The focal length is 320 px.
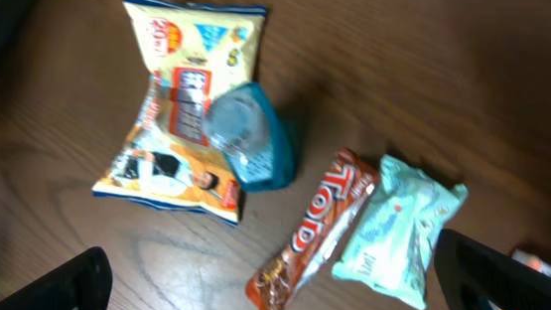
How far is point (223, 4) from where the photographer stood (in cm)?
34.8

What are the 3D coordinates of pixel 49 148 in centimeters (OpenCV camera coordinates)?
(-25.8, -0.7, 35.4)

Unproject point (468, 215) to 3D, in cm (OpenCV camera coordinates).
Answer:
(17.9, 5.6, 30.7)

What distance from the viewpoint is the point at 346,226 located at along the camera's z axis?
296 mm

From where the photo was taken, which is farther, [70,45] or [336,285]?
[70,45]

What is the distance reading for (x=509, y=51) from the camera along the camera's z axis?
316 mm

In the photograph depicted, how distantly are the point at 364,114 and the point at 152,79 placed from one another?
0.20 meters

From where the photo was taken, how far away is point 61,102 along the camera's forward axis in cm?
35.7

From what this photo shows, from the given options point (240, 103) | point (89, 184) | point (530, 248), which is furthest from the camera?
point (89, 184)

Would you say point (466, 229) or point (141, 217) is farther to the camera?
point (141, 217)

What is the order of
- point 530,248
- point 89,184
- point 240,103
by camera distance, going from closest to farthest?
point 240,103 → point 530,248 → point 89,184

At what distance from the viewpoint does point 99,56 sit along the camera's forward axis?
0.36 m

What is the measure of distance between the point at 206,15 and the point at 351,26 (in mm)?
148

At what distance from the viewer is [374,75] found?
12.84 inches

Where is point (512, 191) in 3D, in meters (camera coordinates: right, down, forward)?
(0.219, 0.033, 0.305)

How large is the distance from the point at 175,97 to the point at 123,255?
177mm

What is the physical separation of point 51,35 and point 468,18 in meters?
0.46

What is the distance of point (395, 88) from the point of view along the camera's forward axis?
0.32 metres

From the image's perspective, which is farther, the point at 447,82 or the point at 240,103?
the point at 447,82

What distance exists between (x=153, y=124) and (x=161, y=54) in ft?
0.21

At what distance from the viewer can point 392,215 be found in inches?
11.04

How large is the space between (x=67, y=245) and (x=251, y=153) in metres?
0.28

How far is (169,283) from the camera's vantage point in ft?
1.08
